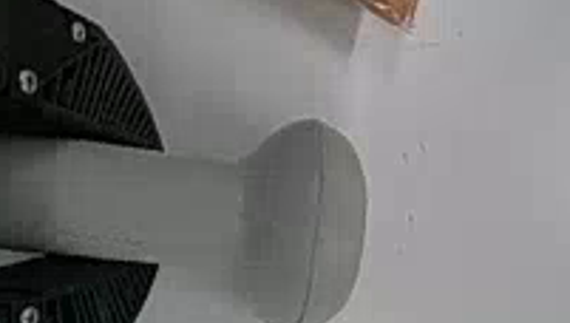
sensor-to-surface at (236,15) distance: 24.8 cm
closer to camera (the surface at (364,304) vs the surface at (517,273)): the surface at (364,304)
range the surface at (554,109) to the surface at (517,273): 10.5 cm
